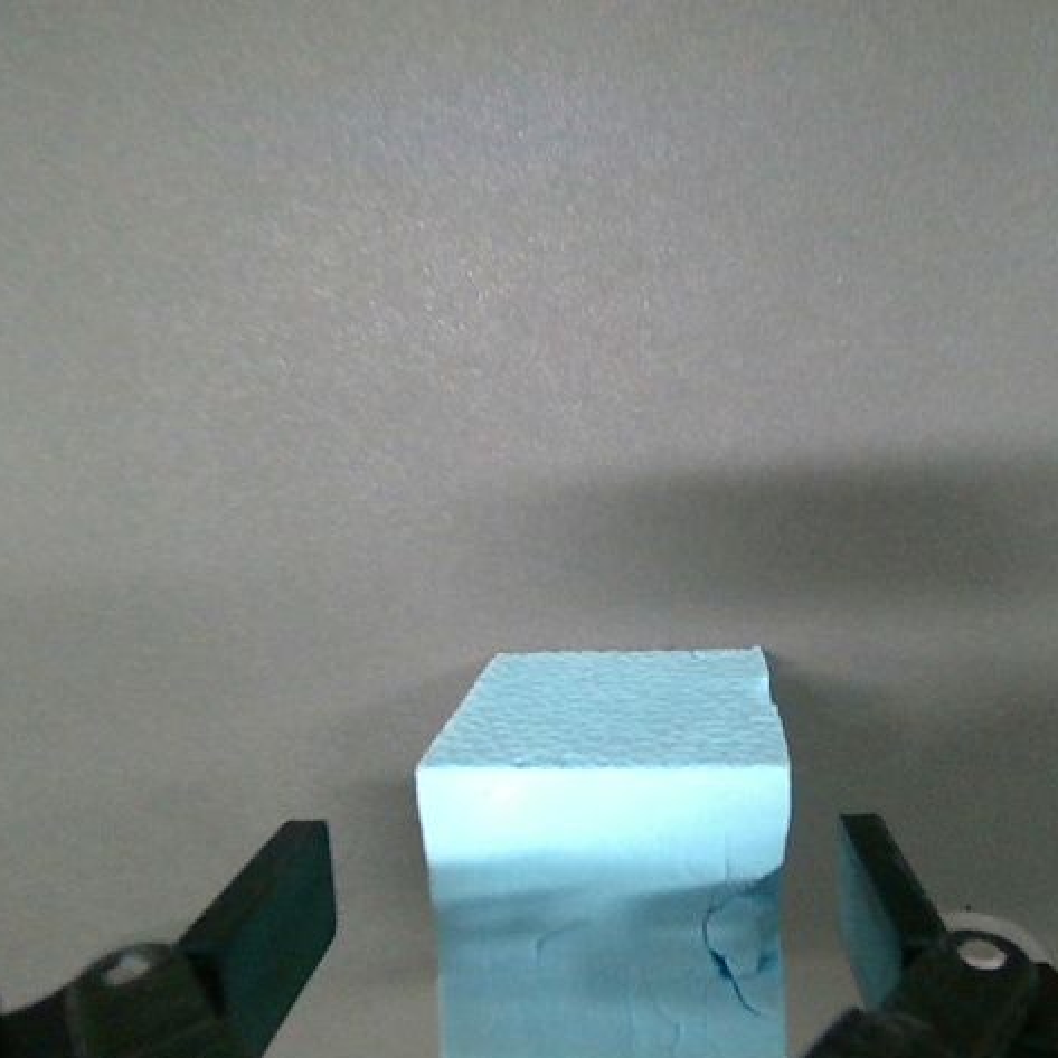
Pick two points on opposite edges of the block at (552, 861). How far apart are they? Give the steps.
Physical size ≈ 5.2 cm
Edges: (428, 861), (781, 861)
Size in pixels = 781 − 428 = 353 px
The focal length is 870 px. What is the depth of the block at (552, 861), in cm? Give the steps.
Depth = focal length × physical size ÷ size in pixels = 870 × 5.2 ÷ 353 = 12.8 cm
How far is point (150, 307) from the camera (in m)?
0.181
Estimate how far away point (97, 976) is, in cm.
10.3
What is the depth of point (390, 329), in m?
0.178
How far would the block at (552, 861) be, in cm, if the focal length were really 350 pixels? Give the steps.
Depth = focal length × physical size ÷ size in pixels = 350 × 5.2 ÷ 353 = 5.2 cm
